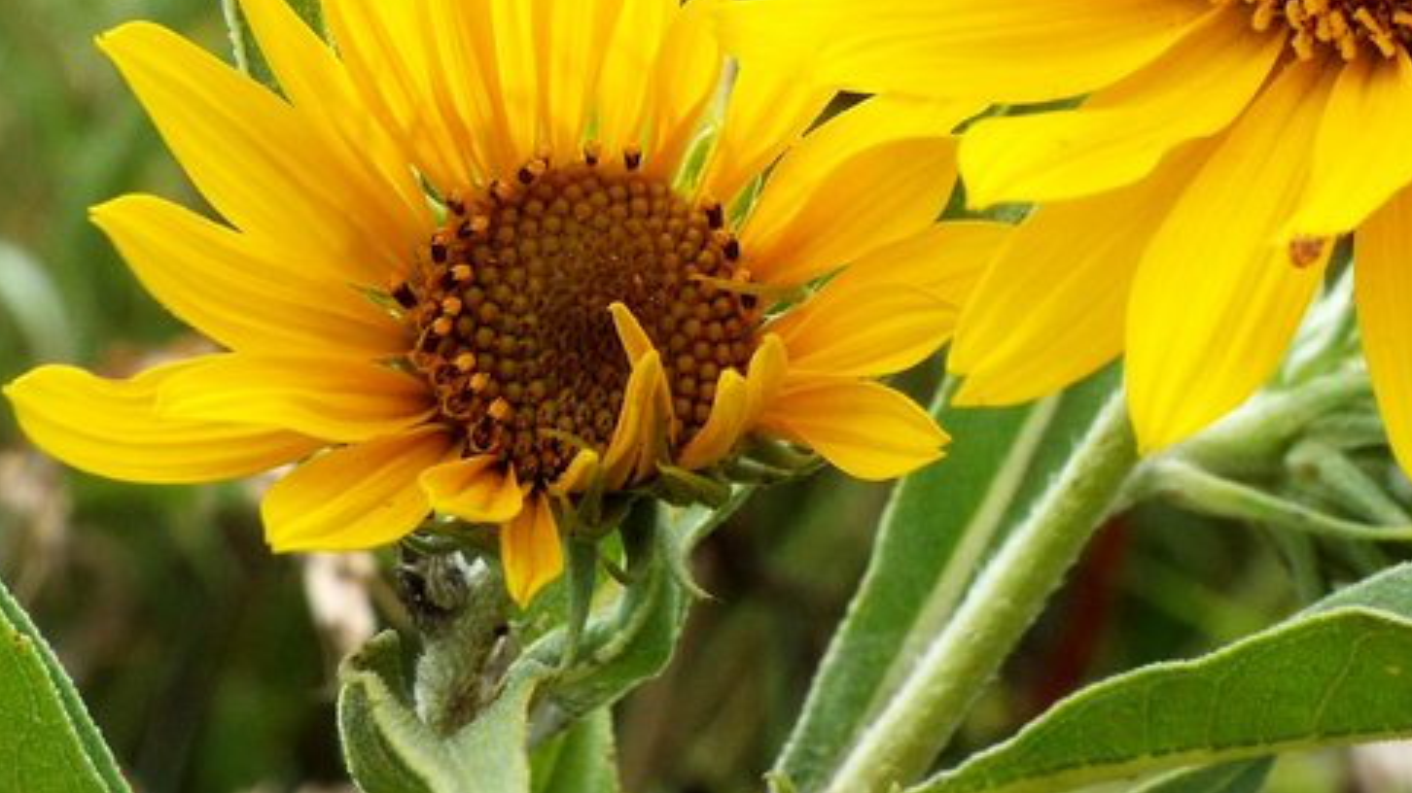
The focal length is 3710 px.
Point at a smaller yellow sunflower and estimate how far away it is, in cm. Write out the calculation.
Location: (506, 223)
Endpoints: (103, 231), (987, 231)
Span in the image = 987 - 103 = 884 px
Physical span ≈ 4.6 cm
Distance from the camera = focal length * physical span / span in the image = 3710 * 4.6 / 884 = 19.3 cm
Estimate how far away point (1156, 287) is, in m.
0.182
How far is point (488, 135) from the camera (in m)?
0.197
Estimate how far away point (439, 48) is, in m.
0.194
